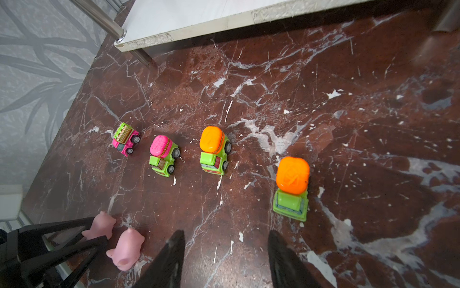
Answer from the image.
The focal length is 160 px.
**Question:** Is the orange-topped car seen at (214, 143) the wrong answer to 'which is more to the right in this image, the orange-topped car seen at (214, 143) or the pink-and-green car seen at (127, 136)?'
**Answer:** No

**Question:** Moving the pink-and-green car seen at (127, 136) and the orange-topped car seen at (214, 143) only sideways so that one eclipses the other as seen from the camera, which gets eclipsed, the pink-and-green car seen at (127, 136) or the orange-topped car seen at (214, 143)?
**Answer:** The pink-and-green car

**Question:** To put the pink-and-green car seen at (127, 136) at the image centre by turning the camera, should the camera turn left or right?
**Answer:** Left

